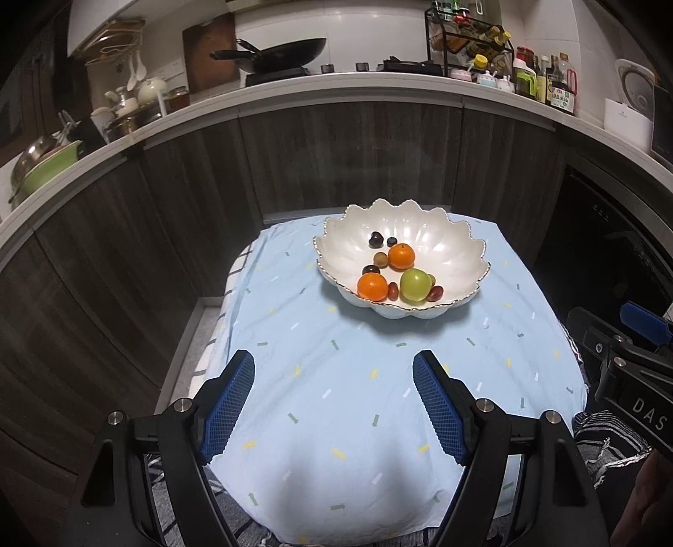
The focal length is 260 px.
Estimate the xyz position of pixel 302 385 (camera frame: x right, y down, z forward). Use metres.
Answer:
(-0.039, 0.123, 0.303)

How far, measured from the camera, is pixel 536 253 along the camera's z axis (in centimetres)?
75.6

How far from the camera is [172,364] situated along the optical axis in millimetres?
781

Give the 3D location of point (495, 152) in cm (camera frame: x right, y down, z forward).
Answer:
(47.2, -39.1, 57.2)

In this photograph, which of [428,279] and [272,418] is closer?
[272,418]

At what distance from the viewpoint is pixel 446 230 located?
1.493ft

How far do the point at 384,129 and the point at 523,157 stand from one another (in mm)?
454

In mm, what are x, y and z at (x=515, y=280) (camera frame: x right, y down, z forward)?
(337, -11, 394)

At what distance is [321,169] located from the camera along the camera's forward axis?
2.150 ft

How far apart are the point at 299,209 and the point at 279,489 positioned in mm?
696

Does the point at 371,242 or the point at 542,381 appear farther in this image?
the point at 371,242

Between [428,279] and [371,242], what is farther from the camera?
[371,242]

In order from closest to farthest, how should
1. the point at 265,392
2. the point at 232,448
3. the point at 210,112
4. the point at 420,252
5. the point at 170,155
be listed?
the point at 232,448
the point at 265,392
the point at 420,252
the point at 210,112
the point at 170,155

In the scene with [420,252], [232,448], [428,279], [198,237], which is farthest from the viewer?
[198,237]

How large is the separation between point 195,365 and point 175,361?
0.273ft

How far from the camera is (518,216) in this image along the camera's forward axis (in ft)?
2.327

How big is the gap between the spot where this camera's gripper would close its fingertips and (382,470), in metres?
0.189

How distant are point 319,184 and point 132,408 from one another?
2.866 feet

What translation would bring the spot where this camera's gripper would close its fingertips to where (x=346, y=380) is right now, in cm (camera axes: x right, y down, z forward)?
(1.7, 8.2, 17.6)

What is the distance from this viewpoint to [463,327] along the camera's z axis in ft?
1.129

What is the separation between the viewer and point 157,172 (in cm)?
62.4

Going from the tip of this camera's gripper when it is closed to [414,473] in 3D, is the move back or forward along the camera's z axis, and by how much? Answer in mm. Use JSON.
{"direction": "forward", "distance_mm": 79}

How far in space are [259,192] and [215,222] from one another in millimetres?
193

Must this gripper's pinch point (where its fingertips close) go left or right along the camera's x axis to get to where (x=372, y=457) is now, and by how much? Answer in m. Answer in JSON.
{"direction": "right", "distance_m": 0.042}

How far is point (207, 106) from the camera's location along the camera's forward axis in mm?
493

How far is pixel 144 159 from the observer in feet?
1.919

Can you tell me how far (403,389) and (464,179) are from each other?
0.642m
